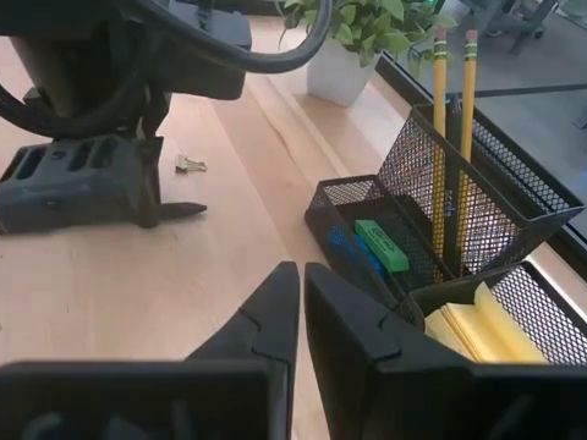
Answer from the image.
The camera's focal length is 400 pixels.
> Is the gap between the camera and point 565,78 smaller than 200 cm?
nope
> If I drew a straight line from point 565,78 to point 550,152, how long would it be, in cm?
128.1 cm
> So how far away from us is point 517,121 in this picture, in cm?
252.3 cm
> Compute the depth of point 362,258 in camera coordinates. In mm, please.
267 mm
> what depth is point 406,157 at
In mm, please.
309 mm
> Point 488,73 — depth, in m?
2.927 m
